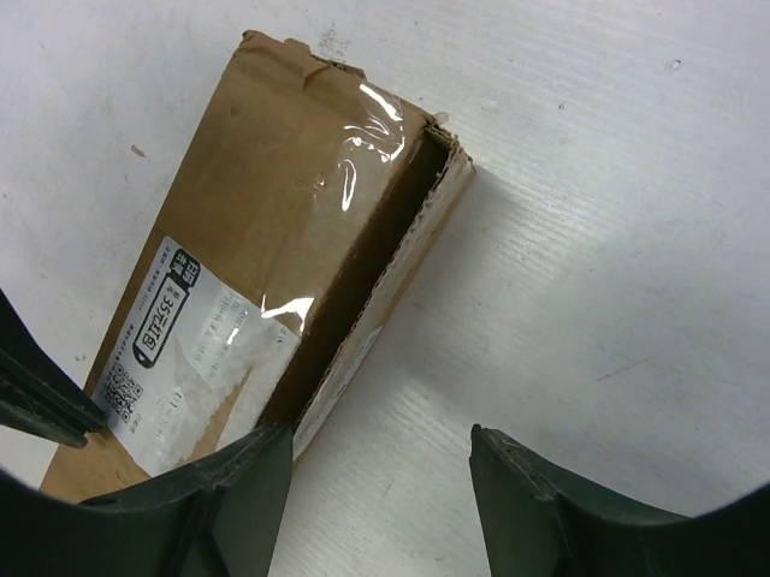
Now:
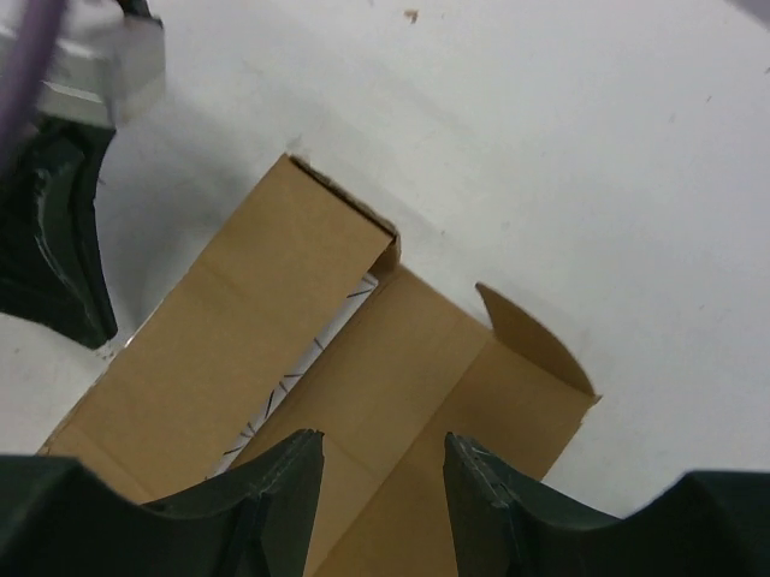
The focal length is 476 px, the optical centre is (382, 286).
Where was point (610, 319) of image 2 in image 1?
out of view
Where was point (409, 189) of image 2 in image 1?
[500, 70]
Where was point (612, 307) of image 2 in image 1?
out of view
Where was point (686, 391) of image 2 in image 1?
out of view
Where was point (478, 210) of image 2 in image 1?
[621, 74]
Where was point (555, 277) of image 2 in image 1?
out of view
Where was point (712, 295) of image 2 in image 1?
out of view
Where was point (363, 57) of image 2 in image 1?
out of view
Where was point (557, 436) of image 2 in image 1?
out of view
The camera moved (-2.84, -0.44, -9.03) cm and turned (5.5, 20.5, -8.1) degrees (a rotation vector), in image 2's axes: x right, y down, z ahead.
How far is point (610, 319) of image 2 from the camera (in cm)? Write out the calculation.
In image 1: out of view, so can't triangulate
Depth by eye ~ 27.5 cm
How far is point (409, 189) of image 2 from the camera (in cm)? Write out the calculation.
In image 1: (500, 70)
Lens distortion: small
Corrected for the turn = (500, 70) rotated by (-5.5, -20.5, 8.1) degrees = (351, 135)
Shift in x = 351 - 409 = -58 px
Pixels from centre = 351 - 382 = -31 px
Depth = (focal length * move right - pixels from centre * move ahead) / shift = (476 * (-2.84) - (-31) * (-9.03)) / (-58) = (-1351.84 - 279.93) / (-58) = -1631.77 / (-58) = 28.1 cm
